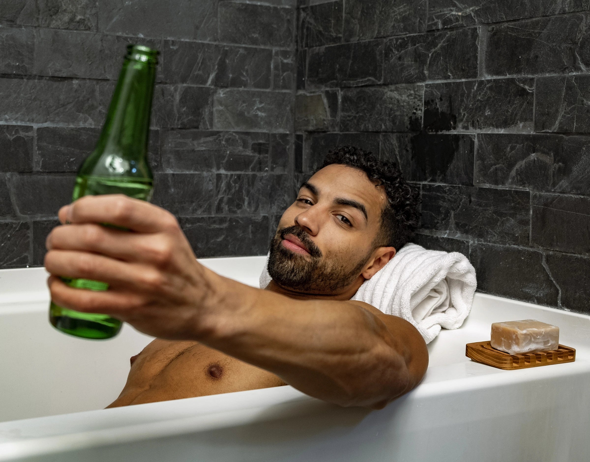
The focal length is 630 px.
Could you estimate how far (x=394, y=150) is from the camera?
207 centimetres

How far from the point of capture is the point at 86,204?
552 millimetres

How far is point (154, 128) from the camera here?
2.26 metres

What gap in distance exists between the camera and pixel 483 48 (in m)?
1.80

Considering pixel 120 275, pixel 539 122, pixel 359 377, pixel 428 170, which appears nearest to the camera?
pixel 120 275

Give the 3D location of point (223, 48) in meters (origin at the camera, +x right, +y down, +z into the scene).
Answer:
(-0.27, -0.68, 2.37)

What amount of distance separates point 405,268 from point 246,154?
975 mm

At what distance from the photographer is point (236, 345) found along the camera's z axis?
73 cm

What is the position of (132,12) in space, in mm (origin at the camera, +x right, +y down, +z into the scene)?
(-559, -752, 2188)

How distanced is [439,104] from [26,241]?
140 centimetres

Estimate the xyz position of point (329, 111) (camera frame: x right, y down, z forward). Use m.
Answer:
(0.13, -0.44, 2.35)

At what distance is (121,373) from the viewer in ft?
6.46

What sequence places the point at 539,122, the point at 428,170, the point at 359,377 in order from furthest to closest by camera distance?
the point at 428,170 > the point at 539,122 > the point at 359,377

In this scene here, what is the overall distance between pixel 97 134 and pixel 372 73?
96cm

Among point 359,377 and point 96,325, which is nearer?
point 96,325

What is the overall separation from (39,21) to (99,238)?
5.79 ft

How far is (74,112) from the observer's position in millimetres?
2121

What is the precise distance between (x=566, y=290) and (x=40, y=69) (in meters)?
1.72

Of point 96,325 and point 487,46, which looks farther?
point 487,46

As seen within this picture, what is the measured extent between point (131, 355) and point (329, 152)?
0.89 meters

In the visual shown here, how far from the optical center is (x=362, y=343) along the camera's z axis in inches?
35.5

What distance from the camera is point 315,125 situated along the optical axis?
2416 mm

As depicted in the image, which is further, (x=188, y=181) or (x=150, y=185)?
(x=188, y=181)
